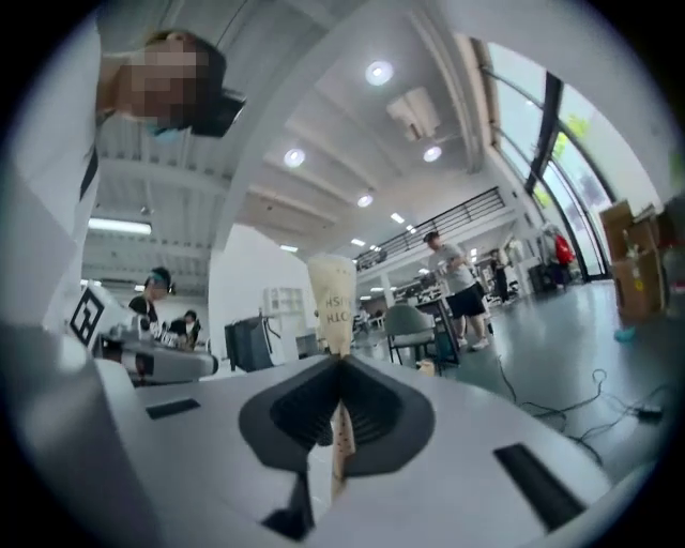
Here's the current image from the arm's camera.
nearer the camera, the surface at [364, 239] or the cream toothbrush at [332, 298]: the cream toothbrush at [332, 298]
range delta the surface at [277, 229] minus the surface at [230, 367]: 23.0 feet
farther from camera (the surface at [306, 243] vs the surface at [222, 157]): the surface at [306, 243]
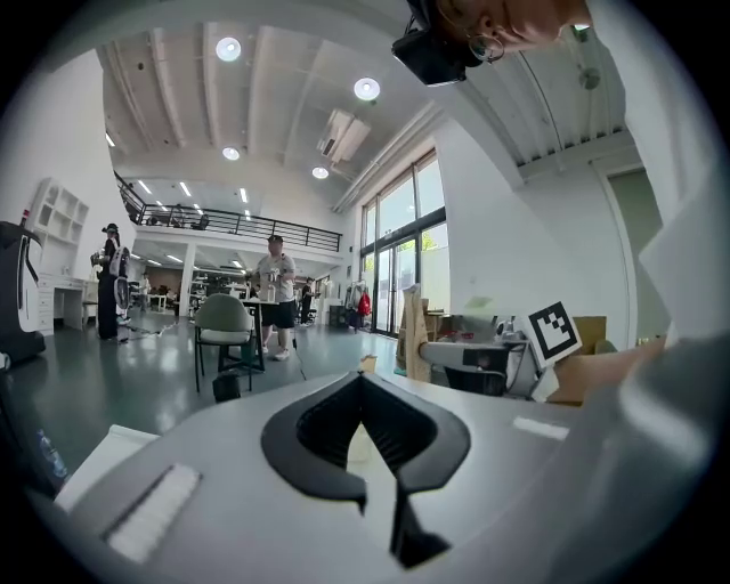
nearer the camera, the green chair at [222, 325] or the surface at [413, 164]: the green chair at [222, 325]
range delta the surface at [331, 325] minus the surface at [322, 363]: 13.0 feet
farther from camera (the surface at [478, 157] vs the surface at [435, 139]): the surface at [435, 139]
